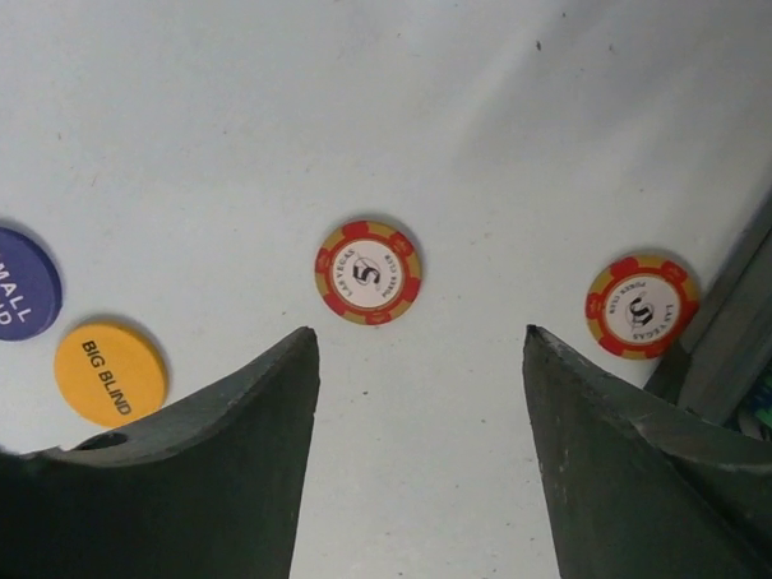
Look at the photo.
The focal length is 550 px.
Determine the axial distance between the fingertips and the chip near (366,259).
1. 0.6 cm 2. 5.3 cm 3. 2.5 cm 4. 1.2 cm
2
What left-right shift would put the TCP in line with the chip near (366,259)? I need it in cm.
2.0 cm left
